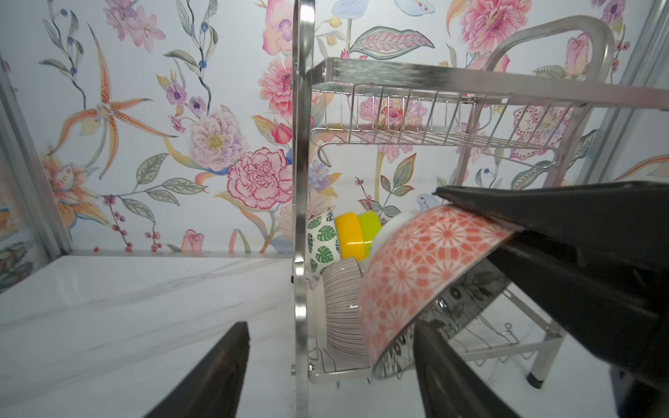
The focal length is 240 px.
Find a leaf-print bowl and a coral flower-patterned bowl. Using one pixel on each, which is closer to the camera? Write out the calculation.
Leaf-print bowl: at (321, 231), depth ≈ 34.1 cm
Coral flower-patterned bowl: at (416, 275), depth ≈ 9.8 cm
Comparison: 9.8 < 34.1
Closer to the camera: coral flower-patterned bowl
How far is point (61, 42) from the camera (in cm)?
40.7
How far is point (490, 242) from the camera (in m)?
0.09
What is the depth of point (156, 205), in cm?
51.9
